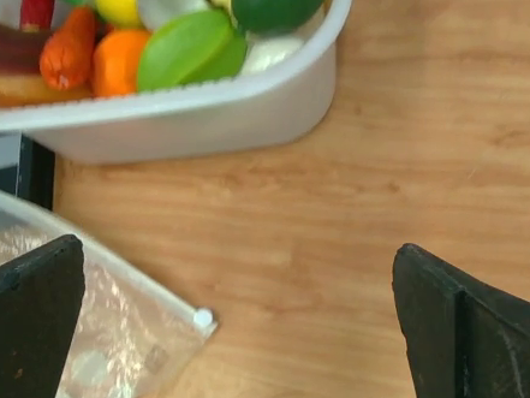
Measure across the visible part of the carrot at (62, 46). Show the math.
Real size ≈ 3.5 cm
Opposite edges: (45, 44), (93, 50)
Size in the image = sqrt((93 - 45)^2 + (50 - 44)^2) = 48 px
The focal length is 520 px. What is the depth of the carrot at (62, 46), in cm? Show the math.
Depth = focal length * real size / size in the image = 520 * 3.5 / 48 = 37.9 cm
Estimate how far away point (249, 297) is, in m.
0.444
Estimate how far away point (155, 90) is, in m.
0.383
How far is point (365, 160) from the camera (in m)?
0.467
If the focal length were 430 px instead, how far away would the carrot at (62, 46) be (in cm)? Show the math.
Depth = focal length * real size / size in the image = 430 * 3.5 / 48 = 31.4 cm
